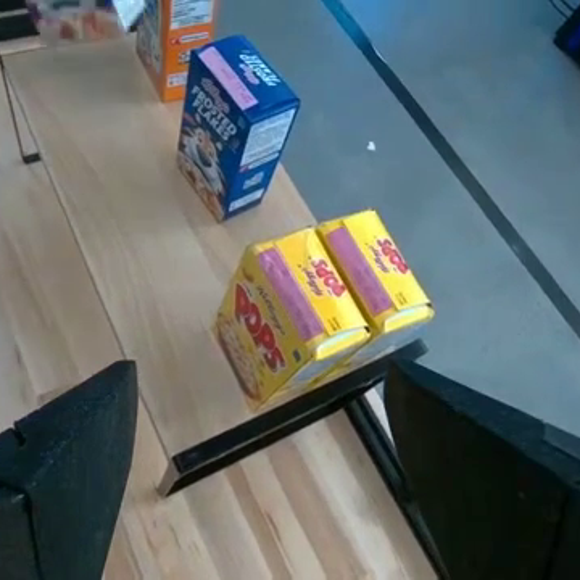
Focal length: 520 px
Query: Which side would I find the orange box near <178, 24> on relative to my fingers, left or right?
Result: left
Query: Please check if the fingers are aligned to the blue cereal box near <242, 105> within 2.9 centimetres. Reply YES or NO.
Result: NO
Query: How far is the orange box near <178, 24> in front of your fingers, counting only the gripper's forward direction? No need to be exact. Write numbers in words.
Result: thirty-seven centimetres
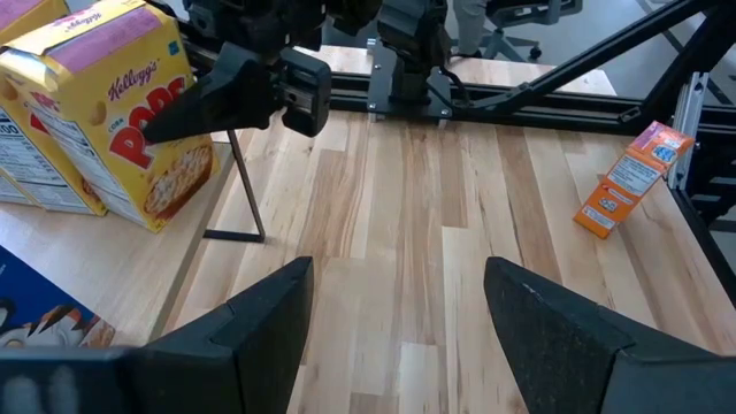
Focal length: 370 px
Query: Which side would I find the carton near <98, 69> on relative to my fingers, left or right?
Result: left
Query: How far is the carton near <98, 69> in front of your fingers, counting only the gripper's forward direction? No need to be exact. Write numbers in words.
Result: nine centimetres
